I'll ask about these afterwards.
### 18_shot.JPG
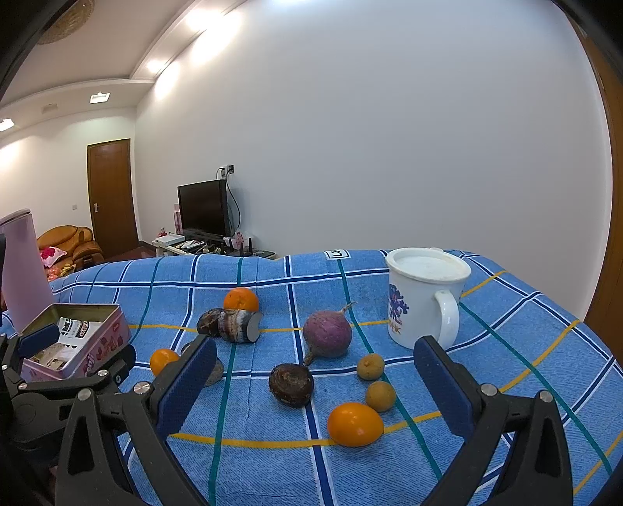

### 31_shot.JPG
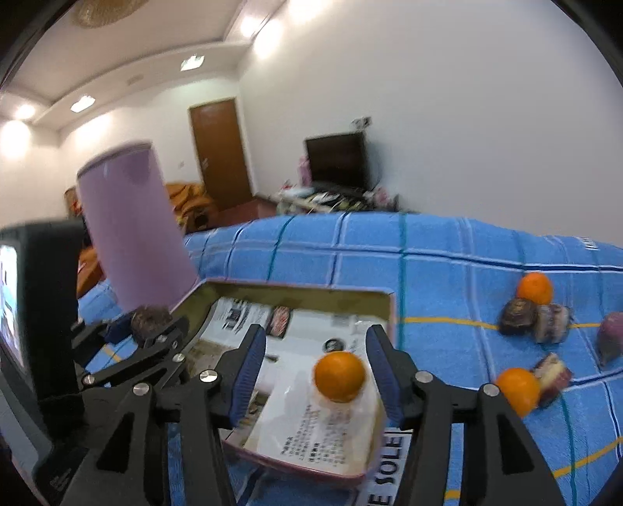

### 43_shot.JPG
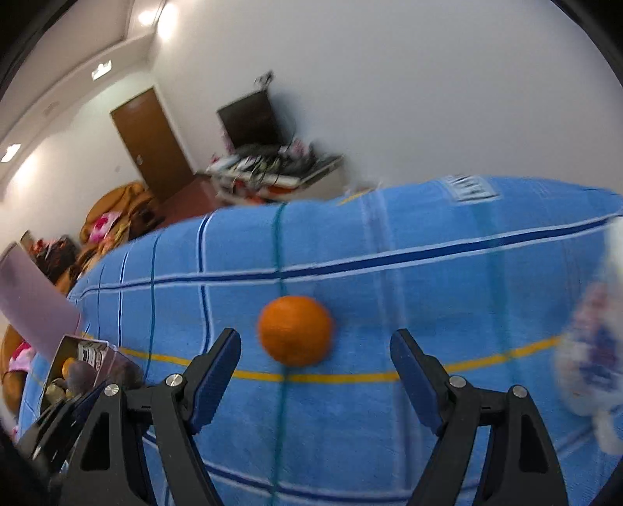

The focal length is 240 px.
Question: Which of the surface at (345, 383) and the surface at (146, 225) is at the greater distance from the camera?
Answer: surface at (146, 225)

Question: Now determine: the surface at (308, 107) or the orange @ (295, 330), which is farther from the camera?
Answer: surface at (308, 107)

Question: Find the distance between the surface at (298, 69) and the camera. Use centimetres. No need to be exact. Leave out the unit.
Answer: 103

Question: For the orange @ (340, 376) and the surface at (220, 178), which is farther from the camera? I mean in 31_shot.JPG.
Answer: surface at (220, 178)

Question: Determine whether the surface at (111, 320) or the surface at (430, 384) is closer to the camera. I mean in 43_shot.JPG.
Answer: surface at (430, 384)

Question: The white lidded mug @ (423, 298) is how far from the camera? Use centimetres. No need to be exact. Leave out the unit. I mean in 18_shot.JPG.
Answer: 22

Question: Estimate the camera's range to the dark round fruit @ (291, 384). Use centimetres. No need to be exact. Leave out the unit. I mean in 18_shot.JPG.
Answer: 18

